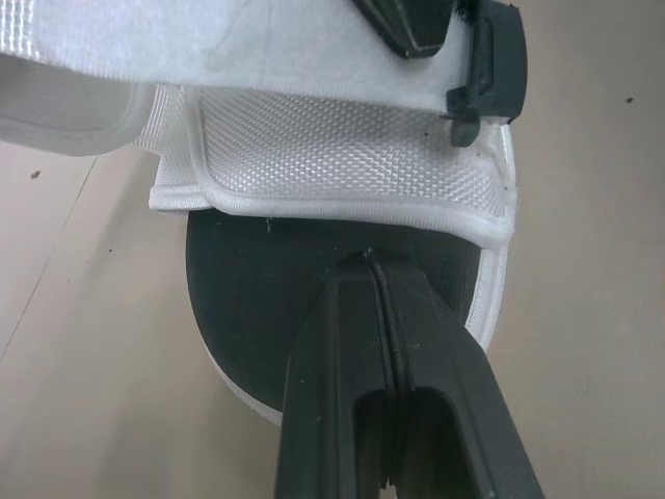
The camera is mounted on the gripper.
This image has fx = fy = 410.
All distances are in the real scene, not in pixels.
The direct distance between the spot at pixel x=578, y=368 and the spot at pixel x=575, y=457 works out to 2.4 cm.
The direct distance between the spot at pixel x=347, y=337 and the spot at pixel x=474, y=168 works out to 4.7 cm.
The direct distance between the spot at pixel x=6, y=334 and the spot at pixel x=472, y=121 works out to 26.3 cm.
The distance between the lens and the spot at pixel x=575, y=457 is 10.7 cm.
Of the spot at pixel x=474, y=168 and the spot at pixel x=578, y=368, the shallower in depth is the spot at pixel x=474, y=168.
The spot at pixel x=347, y=337 appears at a camera distance of 6.2 cm.
From where the picture was taken, the spot at pixel x=472, y=121 is about 7.3 cm away.
The estimated depth of the spot at pixel x=352, y=59 from the camera is 6.7 cm.
